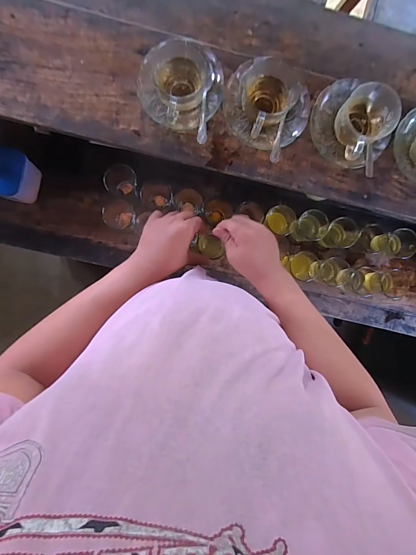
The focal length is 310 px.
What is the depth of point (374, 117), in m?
0.459
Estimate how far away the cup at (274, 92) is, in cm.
49.6
